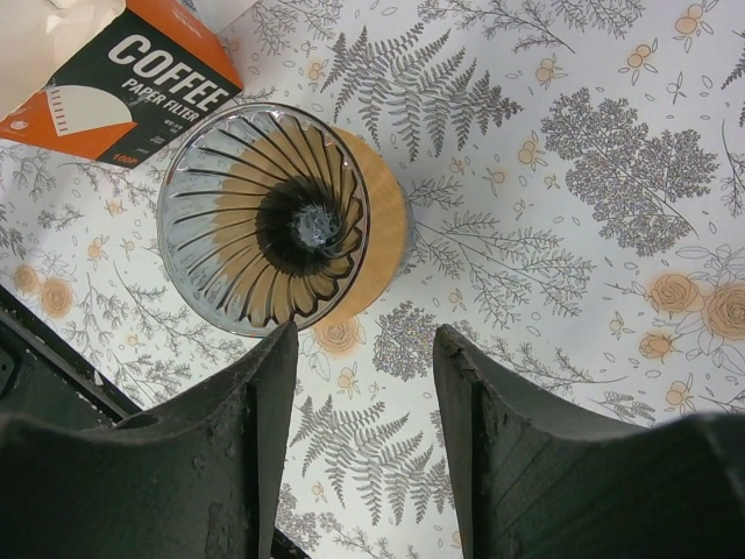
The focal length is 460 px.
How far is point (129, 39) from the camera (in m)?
0.280
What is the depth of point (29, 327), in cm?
46.0
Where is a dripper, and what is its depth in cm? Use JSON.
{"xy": [265, 217], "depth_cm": 27.1}
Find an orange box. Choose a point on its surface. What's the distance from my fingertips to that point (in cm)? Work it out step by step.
Where the fingertips would meet: at (364, 335), depth ≈ 14.9 cm
Orange box: at (132, 72), depth ≈ 30.7 cm
Forward = object depth - fingertip depth = 30.7 - 14.9 = 15.8 cm
Right of the fingertips ≈ -16.0 cm
Down from the fingertips ≈ -15.9 cm
Distance = √(forward² + right² + down²) = √(15.8² + (-16.0)² + (-15.9)²) = 27.5 cm
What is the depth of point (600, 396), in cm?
33.3
